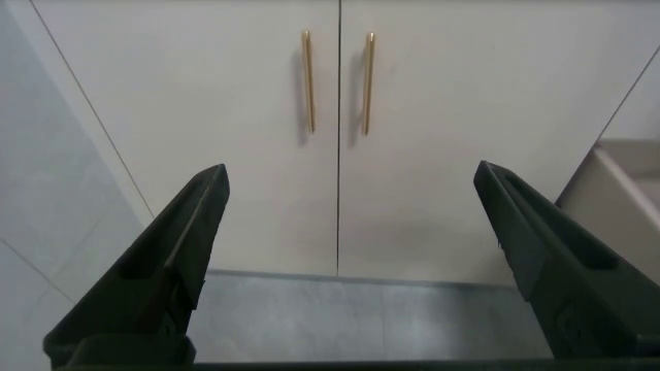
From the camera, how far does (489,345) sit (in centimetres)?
79.4

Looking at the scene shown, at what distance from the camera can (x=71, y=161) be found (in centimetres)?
53.2

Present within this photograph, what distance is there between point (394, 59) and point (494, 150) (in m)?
0.23

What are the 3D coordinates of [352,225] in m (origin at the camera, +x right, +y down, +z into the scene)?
(0.049, 0.074, 0.675)

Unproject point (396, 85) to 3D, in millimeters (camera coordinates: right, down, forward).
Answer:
(96, -145, 462)

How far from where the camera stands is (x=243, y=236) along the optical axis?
0.72m

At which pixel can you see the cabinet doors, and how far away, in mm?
(414, 155), 547 mm

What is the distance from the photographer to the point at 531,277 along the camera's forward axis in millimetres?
91

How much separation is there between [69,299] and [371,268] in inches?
23.04

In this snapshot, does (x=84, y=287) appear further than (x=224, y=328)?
No

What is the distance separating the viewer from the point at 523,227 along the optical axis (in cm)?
9.4

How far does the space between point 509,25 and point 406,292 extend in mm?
678

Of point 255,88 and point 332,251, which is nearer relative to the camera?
point 255,88

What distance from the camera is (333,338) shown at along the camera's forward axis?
81.0 cm

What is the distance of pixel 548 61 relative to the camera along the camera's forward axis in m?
0.43

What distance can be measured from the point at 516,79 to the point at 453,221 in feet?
0.97

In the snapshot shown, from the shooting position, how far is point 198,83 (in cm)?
47.7

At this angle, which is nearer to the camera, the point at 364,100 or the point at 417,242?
the point at 364,100
